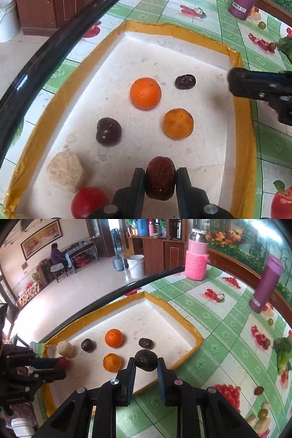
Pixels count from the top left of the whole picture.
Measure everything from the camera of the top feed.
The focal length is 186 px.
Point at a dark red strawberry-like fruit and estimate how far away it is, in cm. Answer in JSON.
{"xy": [161, 182], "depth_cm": 11.0}
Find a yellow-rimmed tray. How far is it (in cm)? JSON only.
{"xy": [245, 110], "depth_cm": 19.3}
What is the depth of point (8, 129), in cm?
15.1
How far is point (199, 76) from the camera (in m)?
0.257
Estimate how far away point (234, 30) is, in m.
0.382
